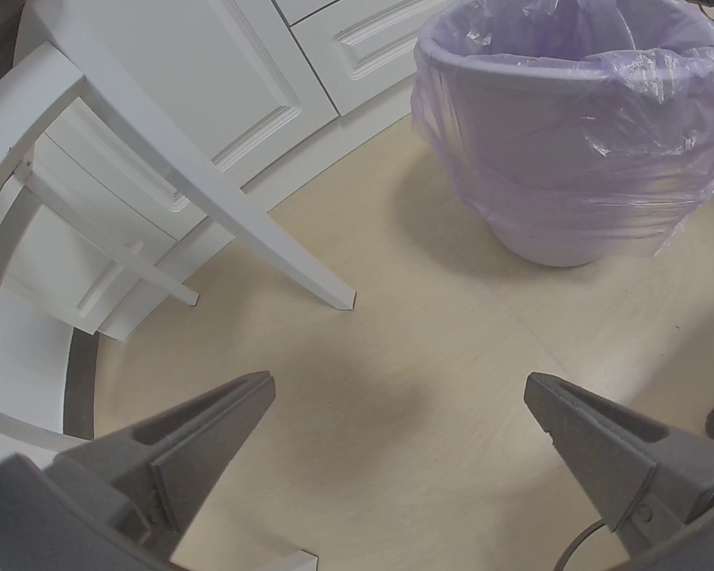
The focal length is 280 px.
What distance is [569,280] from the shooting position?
253mm

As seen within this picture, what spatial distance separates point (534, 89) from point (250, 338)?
459 millimetres

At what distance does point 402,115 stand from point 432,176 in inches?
7.97

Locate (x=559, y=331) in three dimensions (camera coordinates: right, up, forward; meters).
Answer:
(0.205, -0.054, 0.242)

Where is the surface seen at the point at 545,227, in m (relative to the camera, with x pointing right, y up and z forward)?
(0.137, 0.040, 0.171)

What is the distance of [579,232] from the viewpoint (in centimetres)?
16.0

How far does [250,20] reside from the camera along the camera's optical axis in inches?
11.05

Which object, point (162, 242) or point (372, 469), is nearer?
point (372, 469)

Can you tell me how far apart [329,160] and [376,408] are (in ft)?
1.483

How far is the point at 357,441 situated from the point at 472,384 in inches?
5.56

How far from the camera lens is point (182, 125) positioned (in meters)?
0.363

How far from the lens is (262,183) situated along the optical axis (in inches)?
19.95

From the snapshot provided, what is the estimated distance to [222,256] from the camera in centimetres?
57.2

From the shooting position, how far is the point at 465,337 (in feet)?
0.952

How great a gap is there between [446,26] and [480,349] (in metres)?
0.316

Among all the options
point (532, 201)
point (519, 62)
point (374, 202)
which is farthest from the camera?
point (374, 202)

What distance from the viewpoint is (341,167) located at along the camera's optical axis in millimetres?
519

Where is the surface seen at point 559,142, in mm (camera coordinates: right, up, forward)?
(103, 71, 107)

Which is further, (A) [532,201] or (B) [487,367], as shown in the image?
(B) [487,367]

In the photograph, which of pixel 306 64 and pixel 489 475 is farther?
pixel 306 64

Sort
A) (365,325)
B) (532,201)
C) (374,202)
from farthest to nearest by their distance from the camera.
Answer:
(374,202)
(365,325)
(532,201)

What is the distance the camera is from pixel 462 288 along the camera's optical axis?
0.312m

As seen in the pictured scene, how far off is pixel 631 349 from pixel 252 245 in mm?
381
